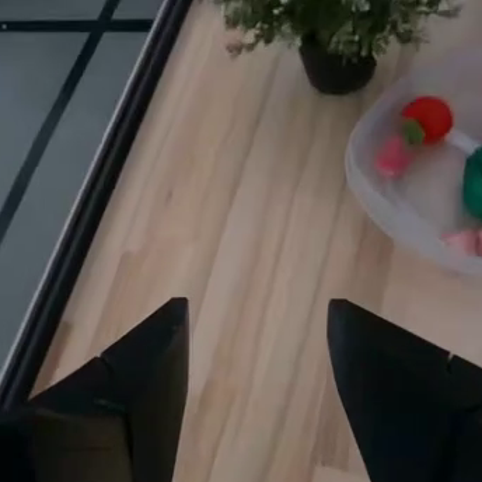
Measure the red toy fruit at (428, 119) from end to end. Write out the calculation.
Actual size ≈ 3.8 cm
Edge pixels: (404, 122), (452, 118)
Apparent size = √((452 - 404)² + (122 - 118)²) = 48 px
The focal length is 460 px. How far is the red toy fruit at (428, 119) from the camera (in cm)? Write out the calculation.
Distance = focal length · actual size / apparent size = 460 · 3.8 / 48 = 36.4 cm
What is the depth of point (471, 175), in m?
0.326
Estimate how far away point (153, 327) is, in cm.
8.7
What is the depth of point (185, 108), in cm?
48.5
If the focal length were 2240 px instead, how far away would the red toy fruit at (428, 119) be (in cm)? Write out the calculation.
Distance = focal length · actual size / apparent size = 2240 · 3.8 / 48 = 177.3 cm
